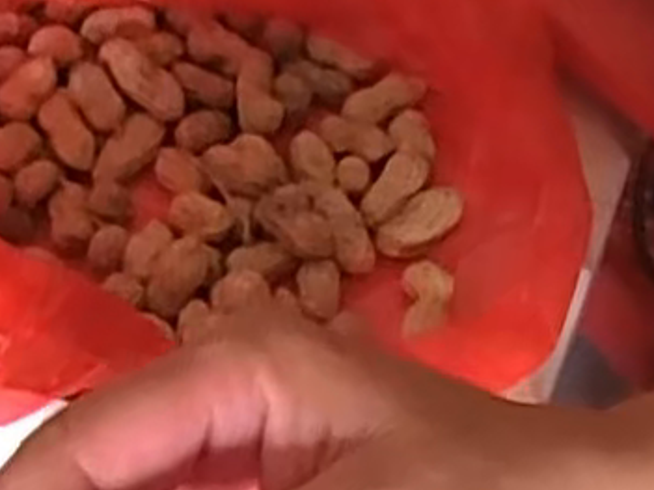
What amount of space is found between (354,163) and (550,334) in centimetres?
8.6

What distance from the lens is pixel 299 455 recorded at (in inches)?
8.61

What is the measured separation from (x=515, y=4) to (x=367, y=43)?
2.00 inches

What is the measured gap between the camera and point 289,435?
21.9 centimetres

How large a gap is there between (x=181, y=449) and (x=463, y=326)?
166 millimetres

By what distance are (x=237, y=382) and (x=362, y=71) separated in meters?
0.234

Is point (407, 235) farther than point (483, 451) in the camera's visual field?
Yes

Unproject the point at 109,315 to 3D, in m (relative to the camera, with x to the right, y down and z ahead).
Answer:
(-0.058, 0.018, 0.341)

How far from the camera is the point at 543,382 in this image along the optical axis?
36.8 cm

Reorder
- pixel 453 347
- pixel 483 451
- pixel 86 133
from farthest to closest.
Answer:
pixel 86 133
pixel 453 347
pixel 483 451

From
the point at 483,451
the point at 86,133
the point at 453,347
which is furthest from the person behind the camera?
the point at 86,133

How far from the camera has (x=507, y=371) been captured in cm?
36.5

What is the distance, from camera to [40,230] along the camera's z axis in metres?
0.406

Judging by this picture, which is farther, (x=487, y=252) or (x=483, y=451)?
(x=487, y=252)

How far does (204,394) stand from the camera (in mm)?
219

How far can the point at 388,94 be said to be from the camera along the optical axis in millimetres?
427

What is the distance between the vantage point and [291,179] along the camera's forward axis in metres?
0.410

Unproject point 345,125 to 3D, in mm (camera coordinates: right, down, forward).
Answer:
(6, -40, 422)

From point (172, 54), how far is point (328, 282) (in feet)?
0.342

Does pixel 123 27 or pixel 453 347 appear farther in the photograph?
pixel 123 27

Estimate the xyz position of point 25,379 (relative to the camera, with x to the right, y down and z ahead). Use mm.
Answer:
(-77, 34, 332)

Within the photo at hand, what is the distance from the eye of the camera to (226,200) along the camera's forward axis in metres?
0.401
